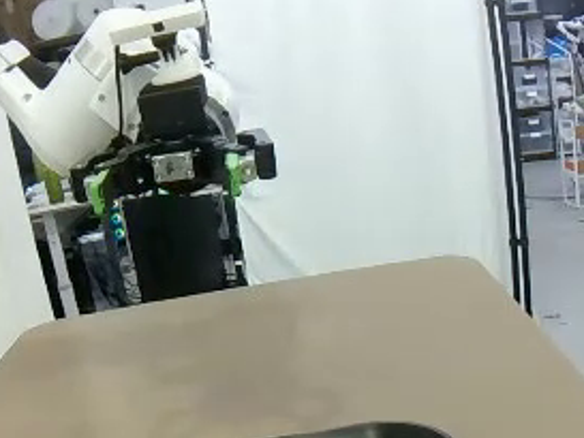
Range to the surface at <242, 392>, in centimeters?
66.5
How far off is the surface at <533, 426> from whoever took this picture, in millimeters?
525
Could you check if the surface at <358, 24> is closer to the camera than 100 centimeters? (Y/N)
N
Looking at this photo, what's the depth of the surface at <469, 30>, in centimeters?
241.3
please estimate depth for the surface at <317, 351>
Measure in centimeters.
72.8
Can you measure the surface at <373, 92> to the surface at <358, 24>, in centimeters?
22.9
